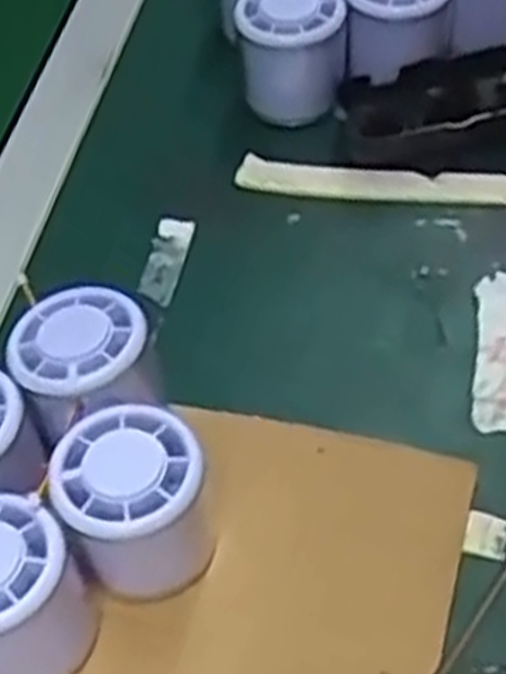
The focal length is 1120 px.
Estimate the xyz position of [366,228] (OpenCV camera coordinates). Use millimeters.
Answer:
(56, -54, 568)

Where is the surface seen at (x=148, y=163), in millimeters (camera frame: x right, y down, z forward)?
(-53, -87, 577)

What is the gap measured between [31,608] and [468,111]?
0.34 metres

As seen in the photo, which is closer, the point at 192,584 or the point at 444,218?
the point at 192,584

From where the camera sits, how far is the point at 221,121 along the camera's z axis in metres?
0.61

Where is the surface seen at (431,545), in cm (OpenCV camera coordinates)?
(7.3, 8.5, 45.5)

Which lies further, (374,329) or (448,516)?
(374,329)

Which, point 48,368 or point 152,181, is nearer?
point 48,368

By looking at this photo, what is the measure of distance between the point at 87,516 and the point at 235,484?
83 mm

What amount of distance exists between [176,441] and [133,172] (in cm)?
20.4

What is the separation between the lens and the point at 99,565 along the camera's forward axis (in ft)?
1.43

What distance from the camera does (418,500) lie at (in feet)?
1.52

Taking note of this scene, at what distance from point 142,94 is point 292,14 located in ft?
0.30

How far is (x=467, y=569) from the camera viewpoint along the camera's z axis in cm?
45.2

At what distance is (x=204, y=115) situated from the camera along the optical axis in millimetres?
608

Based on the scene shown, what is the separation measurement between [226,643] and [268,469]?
0.265 ft

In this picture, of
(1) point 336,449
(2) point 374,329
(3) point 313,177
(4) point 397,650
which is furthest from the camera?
(3) point 313,177

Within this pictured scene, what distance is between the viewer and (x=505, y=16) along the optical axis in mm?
612

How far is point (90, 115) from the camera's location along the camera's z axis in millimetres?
605

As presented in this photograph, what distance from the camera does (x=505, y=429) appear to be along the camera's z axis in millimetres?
486

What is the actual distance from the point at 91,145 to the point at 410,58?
0.17m

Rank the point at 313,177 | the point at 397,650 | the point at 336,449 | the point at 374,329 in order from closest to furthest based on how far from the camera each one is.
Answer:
1. the point at 397,650
2. the point at 336,449
3. the point at 374,329
4. the point at 313,177

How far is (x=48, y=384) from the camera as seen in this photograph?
44.0 centimetres
